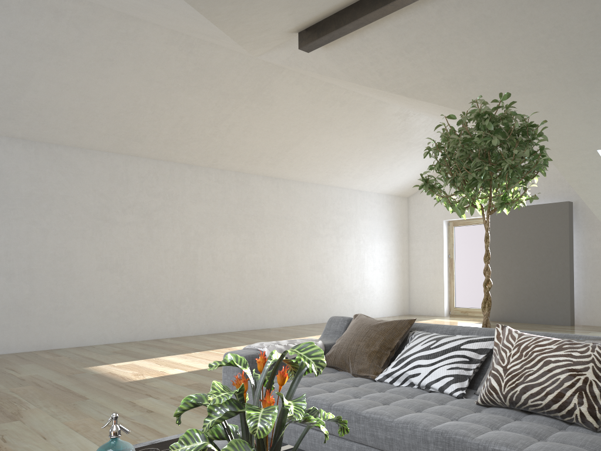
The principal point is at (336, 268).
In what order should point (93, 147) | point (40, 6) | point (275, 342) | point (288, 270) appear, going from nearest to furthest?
point (275, 342), point (40, 6), point (93, 147), point (288, 270)

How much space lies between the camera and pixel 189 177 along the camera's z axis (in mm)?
8439

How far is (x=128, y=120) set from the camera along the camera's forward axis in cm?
700

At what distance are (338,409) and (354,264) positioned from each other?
8831 mm

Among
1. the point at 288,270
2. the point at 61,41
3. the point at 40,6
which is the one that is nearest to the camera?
the point at 40,6

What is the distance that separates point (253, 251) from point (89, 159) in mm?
3046

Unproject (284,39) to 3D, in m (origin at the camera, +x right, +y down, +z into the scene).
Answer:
(-0.59, -2.61, 5.95)

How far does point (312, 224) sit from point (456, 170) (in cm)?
725

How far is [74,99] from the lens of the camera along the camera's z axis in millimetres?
6359

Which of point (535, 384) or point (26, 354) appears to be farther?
point (26, 354)

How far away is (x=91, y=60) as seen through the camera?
19.2ft

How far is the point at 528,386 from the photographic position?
2026 millimetres

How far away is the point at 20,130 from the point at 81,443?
519 centimetres

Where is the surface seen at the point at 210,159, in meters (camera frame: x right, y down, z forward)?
(-2.05, -1.77, 8.45)

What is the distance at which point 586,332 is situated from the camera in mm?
8387

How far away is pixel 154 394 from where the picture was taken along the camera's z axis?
4.26 m

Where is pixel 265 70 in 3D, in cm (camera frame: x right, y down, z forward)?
(-93, -258, 680)

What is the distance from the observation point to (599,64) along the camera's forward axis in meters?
5.17

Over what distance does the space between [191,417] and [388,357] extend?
1559 mm

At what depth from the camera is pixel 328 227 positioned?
10552 mm

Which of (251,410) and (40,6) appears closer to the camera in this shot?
(251,410)

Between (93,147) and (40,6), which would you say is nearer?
(40,6)

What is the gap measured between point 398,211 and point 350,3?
720 centimetres
